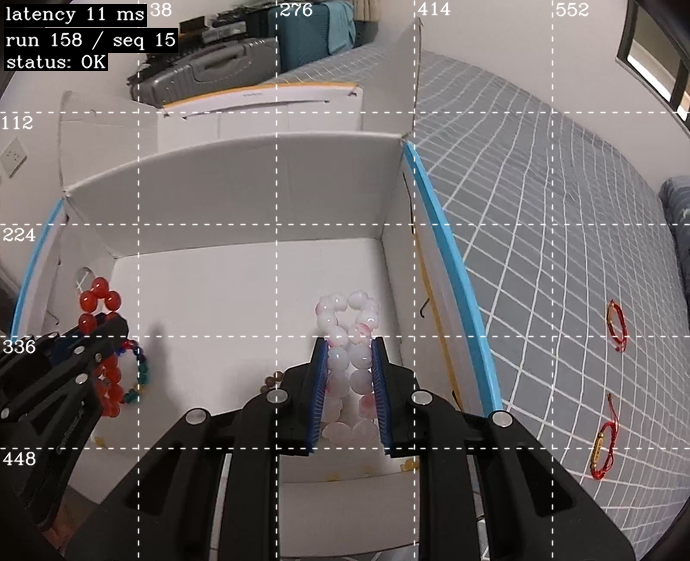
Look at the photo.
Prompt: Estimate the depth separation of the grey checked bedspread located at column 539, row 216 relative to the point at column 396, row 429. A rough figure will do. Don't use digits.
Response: twenty-eight centimetres

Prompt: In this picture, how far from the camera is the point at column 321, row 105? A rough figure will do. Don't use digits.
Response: thirty-four centimetres

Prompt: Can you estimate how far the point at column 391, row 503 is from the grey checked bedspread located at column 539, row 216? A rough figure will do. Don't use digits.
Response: forty-four centimetres

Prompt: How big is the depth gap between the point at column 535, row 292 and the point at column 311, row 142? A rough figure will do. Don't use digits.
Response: nine centimetres

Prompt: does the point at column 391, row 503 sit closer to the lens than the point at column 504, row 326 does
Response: yes

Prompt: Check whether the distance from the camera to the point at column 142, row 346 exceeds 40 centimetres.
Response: no

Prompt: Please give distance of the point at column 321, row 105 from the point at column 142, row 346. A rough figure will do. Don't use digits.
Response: thirty-nine centimetres

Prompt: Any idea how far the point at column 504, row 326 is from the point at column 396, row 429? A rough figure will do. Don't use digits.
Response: twenty-two centimetres

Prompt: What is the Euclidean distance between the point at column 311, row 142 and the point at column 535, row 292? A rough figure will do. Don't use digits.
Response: twenty-eight centimetres

